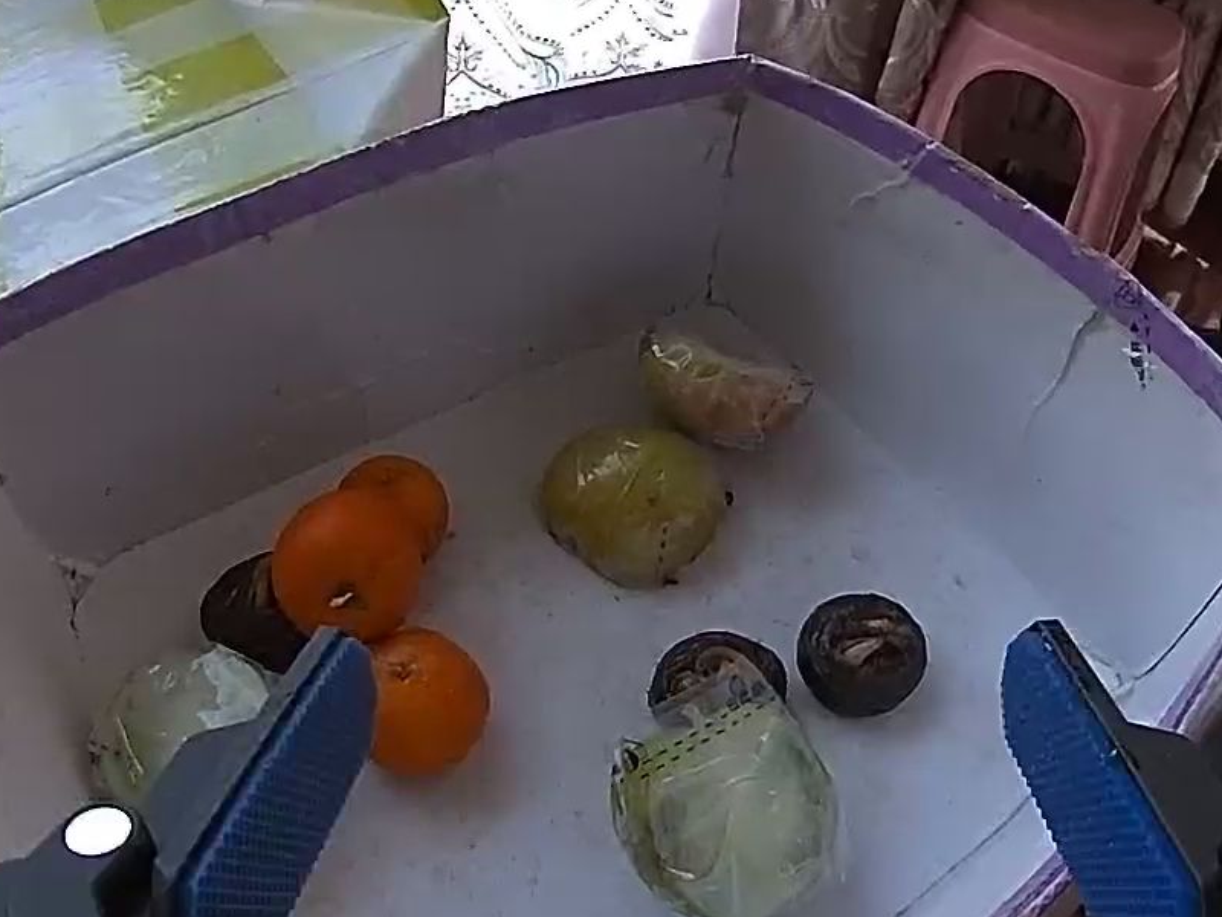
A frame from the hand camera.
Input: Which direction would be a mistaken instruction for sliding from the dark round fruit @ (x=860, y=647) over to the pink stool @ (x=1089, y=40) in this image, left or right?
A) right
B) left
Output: B)
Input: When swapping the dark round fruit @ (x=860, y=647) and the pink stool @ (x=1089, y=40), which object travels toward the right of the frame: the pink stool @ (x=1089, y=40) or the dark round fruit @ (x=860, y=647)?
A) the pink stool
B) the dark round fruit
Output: B)
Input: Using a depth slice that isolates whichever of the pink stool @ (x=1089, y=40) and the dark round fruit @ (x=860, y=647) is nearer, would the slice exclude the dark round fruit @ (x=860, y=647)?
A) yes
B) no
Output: B)
